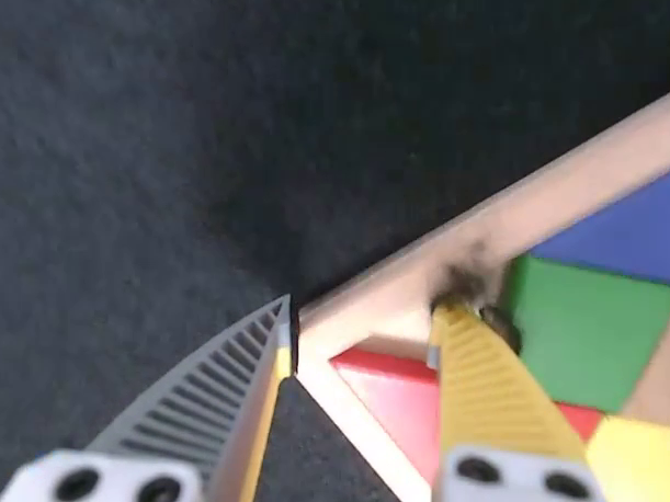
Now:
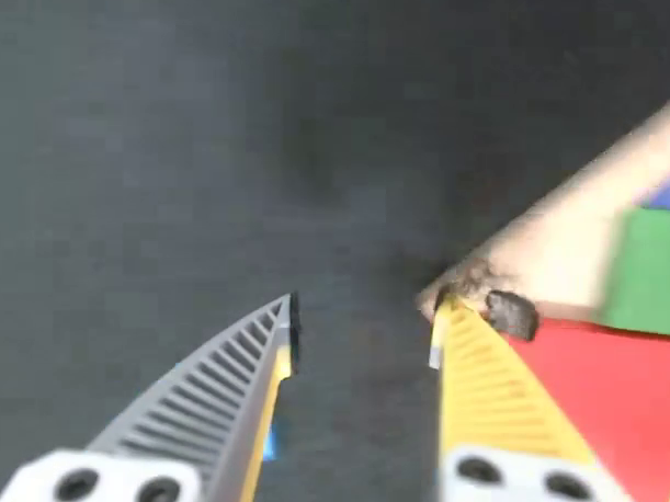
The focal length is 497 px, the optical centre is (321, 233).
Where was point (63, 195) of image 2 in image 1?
out of view
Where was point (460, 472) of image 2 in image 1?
on the gripper
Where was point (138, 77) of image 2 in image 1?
out of view
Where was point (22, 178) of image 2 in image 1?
out of view
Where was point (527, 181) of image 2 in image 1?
[300, 284]
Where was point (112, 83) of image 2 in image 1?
out of view
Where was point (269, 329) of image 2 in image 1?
on the gripper
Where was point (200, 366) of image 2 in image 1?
on the gripper
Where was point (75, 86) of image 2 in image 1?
out of view
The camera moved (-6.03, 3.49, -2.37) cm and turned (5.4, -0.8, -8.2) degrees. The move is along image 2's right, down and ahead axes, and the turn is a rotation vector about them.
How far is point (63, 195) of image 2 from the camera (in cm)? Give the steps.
Match in image 1: out of view, so can't triangulate
Depth ≈ 15.0 cm
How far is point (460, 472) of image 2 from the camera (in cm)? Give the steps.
Match in image 1: it moves with the camera, so can't triangulate
Depth ≈ 7.3 cm
